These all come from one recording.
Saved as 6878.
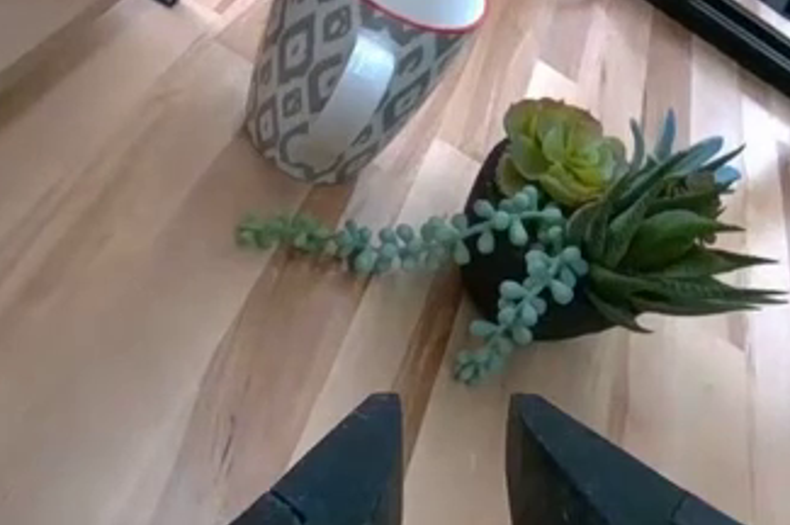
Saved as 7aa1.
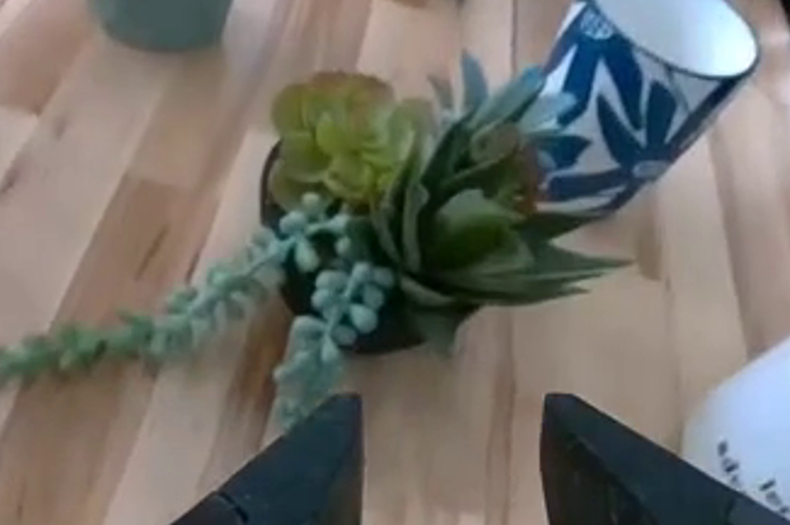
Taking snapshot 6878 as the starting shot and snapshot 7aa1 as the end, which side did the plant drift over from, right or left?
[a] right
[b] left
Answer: [a]
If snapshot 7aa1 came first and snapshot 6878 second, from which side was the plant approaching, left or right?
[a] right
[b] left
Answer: [b]
